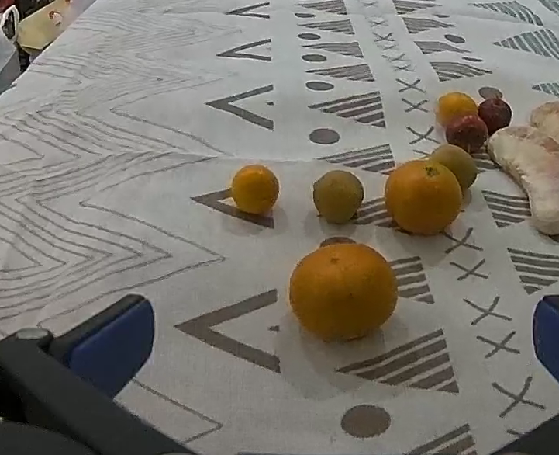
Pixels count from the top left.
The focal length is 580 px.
Weighing the point at (40, 260) against the point at (198, 398) for camera distance, the nearer is the point at (198, 398).
Of the point at (56, 265) and the point at (315, 173), the one farther from the camera is the point at (315, 173).
The point at (215, 408) is at a depth of 22 cm.
Measured from the camera, the point at (353, 259) is 23 cm away.
The camera is separated from the point at (509, 193) by 32 cm.
distance from the point at (353, 259) to the point at (40, 260) is roughly 15 cm
